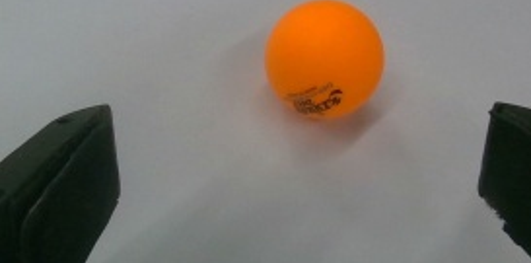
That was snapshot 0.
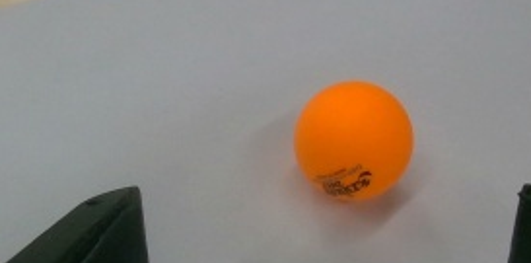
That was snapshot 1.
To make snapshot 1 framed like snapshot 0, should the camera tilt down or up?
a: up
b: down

b

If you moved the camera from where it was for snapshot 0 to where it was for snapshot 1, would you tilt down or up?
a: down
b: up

b

